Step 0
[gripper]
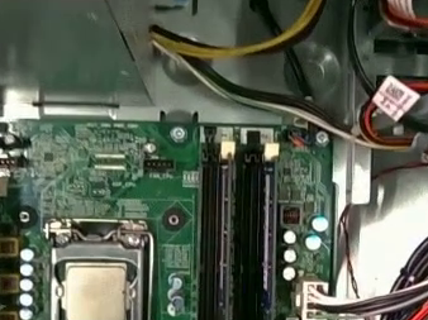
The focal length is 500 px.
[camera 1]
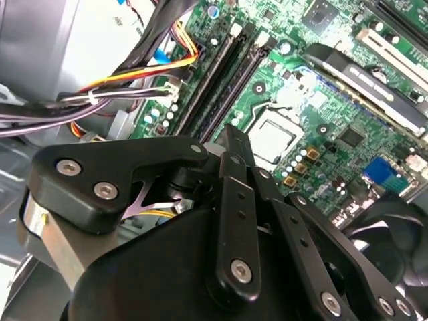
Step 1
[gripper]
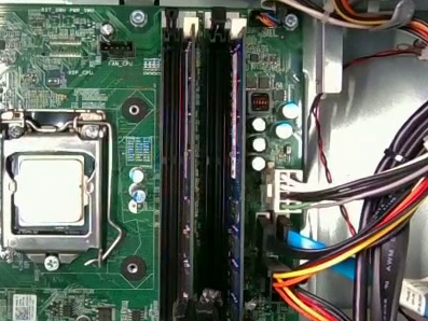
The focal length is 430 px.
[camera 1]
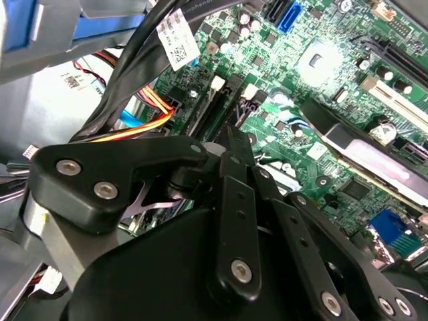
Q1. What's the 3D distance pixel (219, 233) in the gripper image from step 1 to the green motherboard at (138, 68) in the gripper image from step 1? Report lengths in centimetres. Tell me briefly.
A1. 8.6 cm

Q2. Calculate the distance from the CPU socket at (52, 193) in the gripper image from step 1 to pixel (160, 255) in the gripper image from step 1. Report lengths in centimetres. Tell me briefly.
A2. About 5.9 cm.

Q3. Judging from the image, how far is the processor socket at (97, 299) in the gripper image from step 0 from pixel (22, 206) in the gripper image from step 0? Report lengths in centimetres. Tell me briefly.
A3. Roughly 6.0 cm in a straight line.

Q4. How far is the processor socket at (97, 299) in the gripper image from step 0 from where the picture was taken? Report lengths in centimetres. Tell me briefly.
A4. 24.3 cm or so.

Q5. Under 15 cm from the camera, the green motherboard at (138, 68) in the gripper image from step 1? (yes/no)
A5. No

